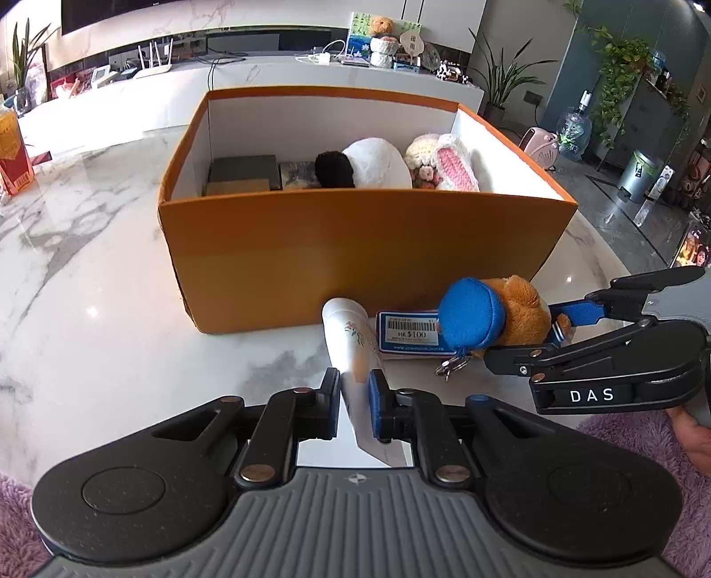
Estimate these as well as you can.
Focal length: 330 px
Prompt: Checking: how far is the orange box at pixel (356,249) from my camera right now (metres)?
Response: About 0.198m

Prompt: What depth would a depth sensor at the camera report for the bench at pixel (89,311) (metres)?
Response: About 0.218m

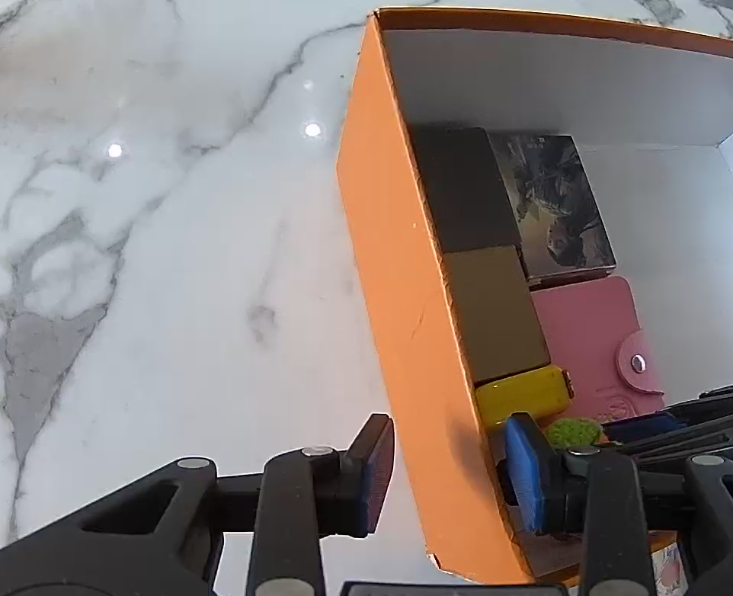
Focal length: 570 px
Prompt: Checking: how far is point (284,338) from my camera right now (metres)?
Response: About 0.274m

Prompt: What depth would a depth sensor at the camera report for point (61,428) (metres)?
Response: About 0.242m

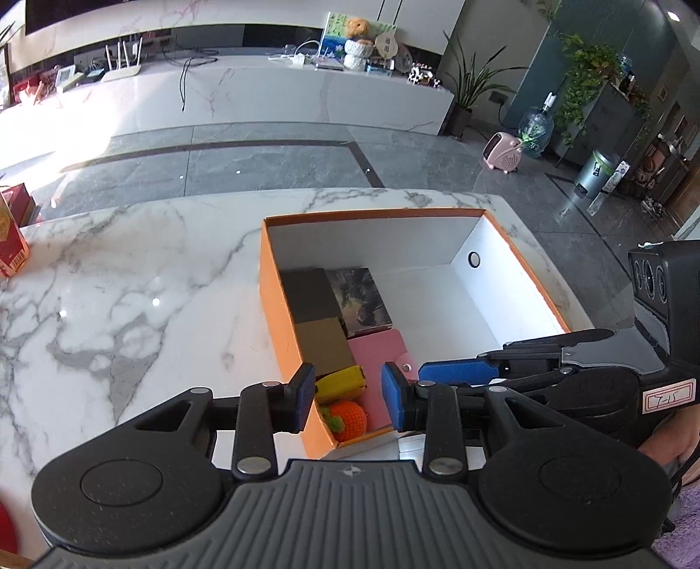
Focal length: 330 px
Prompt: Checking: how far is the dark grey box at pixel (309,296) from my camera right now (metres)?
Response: About 0.353m

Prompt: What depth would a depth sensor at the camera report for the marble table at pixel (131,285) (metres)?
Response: About 0.343m

